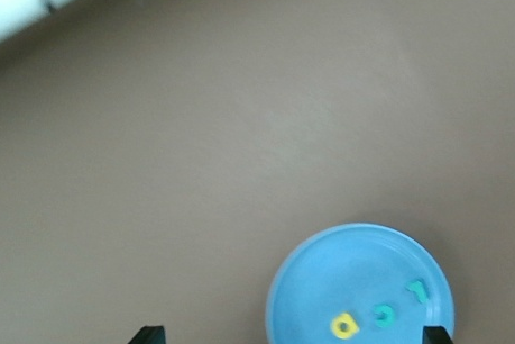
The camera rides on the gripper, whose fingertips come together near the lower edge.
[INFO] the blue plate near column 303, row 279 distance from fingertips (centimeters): 32.0
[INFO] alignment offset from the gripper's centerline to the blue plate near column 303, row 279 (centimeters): 1.2 left, 8.5 down
